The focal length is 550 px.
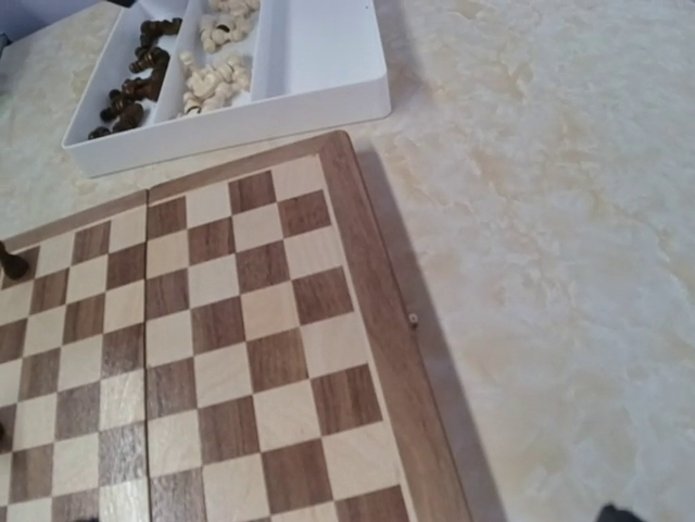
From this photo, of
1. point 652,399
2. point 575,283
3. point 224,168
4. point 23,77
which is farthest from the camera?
point 23,77

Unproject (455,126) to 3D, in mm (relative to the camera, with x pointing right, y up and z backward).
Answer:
(81, 97, -388)

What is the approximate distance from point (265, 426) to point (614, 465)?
0.168m

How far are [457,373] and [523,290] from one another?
0.062m

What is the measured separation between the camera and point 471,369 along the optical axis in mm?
282

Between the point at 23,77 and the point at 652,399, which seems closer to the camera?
the point at 652,399

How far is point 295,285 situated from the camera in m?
0.303

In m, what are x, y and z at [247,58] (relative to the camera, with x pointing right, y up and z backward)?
(-0.088, 0.188, -0.492)

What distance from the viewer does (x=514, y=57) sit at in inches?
16.67

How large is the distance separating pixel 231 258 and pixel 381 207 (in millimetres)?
102

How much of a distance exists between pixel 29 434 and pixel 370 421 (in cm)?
19.3

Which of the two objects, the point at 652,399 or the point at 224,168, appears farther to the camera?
the point at 224,168

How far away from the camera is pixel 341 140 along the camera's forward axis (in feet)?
1.197

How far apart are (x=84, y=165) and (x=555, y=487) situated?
404mm

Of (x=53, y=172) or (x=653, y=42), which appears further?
(x=53, y=172)

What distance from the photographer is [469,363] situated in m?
0.283

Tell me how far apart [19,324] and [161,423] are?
0.454ft

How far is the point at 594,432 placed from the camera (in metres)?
0.249

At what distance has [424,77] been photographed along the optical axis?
1.404 feet

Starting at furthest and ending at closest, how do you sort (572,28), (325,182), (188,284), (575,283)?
(572,28) > (325,182) > (188,284) > (575,283)

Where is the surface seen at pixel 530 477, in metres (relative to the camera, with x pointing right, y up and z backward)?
(0.089, -0.102, -0.243)

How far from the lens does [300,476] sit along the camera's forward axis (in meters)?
0.241

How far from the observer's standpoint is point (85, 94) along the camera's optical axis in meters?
0.457
